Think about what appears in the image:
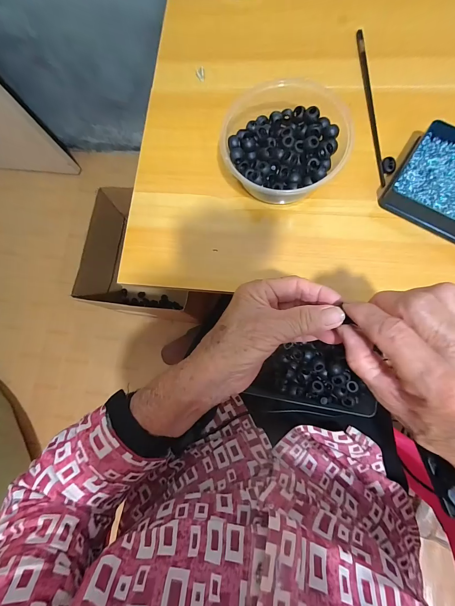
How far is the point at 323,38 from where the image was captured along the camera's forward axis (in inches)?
15.28

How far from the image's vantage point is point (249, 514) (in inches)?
9.65

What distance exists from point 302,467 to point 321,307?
20.4 cm

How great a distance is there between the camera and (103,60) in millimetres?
713

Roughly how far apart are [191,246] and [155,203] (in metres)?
0.076

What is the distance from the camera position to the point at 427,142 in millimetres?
326

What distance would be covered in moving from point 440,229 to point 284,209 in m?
0.179

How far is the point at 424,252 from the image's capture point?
314mm

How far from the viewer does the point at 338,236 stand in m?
0.330

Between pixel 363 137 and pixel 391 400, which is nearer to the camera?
pixel 391 400

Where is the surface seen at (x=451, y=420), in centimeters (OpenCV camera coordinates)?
(12.7, 6.7, 15.4)

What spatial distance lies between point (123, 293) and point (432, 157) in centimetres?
79.6

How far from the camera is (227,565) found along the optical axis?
196mm

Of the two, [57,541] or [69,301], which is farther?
[69,301]

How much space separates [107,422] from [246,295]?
164 mm

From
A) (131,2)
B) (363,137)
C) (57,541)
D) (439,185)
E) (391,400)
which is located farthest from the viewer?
(131,2)

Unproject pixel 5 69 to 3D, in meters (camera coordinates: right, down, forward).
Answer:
(-0.622, -0.655, 0.757)

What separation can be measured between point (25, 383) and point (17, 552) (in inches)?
31.96

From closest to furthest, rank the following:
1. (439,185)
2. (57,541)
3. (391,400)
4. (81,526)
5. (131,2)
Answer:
(391,400) → (57,541) → (81,526) → (439,185) → (131,2)

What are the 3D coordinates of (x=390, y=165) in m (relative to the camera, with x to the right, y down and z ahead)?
(0.203, -0.171, 0.337)

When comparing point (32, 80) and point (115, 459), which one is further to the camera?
point (32, 80)

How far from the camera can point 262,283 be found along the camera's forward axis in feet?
0.764

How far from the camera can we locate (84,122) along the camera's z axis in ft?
2.971
